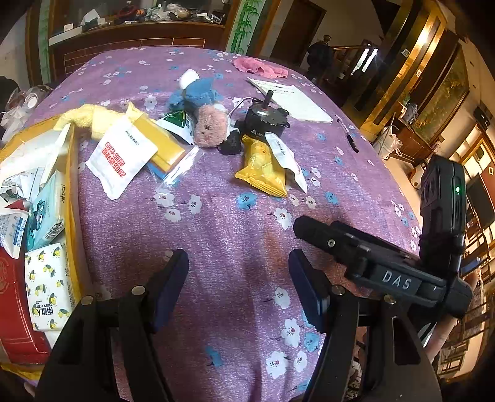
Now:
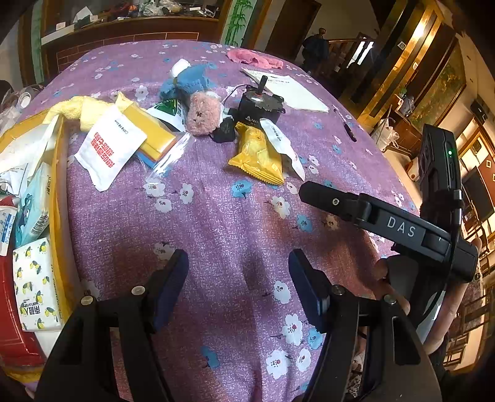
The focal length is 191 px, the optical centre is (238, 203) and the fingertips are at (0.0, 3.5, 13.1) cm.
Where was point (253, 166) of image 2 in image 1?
[258, 179]
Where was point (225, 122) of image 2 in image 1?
[232, 136]
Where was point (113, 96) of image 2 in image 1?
[122, 105]
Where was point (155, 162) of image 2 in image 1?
[165, 173]
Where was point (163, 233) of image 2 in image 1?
[172, 241]
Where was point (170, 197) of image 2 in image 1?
[179, 207]
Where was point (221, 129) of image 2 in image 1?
[228, 141]
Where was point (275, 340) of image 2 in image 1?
[274, 342]
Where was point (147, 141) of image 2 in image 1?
[158, 153]
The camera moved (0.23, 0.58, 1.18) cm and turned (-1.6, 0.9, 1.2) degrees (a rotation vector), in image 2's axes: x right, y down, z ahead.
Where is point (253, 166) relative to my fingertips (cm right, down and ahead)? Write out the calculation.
Same point in image 1: (258, 179)
Lens distortion: small
Without the rotation = (258, 179) rotated by (1.6, -0.9, -1.2) degrees = (254, 173)
Parallax in y = 173 − 166 = 7 px, too small to triangulate
Depth by eye ≈ 19.0 cm
Right of the camera ≈ 1.6 cm
Down from the camera ≈ -3.8 cm
From the fingertips = (right, down, depth) − fingertips = (1.6, -3.8, 19.0) − (0.0, 3.5, 13.1) = (1.6, -7.3, 5.9) cm
Between the fingers? no
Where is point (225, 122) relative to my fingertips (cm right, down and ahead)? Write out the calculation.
Same point in image 1: (232, 136)
Lens distortion: small
Without the rotation = (232, 136) rotated by (1.6, -0.9, -1.2) degrees = (227, 130)
Parallax in y = 130 − 122 = 8 px, too small to triangulate
Depth by eye ≈ 21.5 cm
Right of the camera ≈ -1.5 cm
Down from the camera ≈ -9.7 cm
From the fingertips = (right, down, depth) − fingertips = (-1.5, -9.7, 21.5) − (0.0, 3.5, 13.1) = (-1.5, -13.2, 8.4) cm
Between the fingers? no
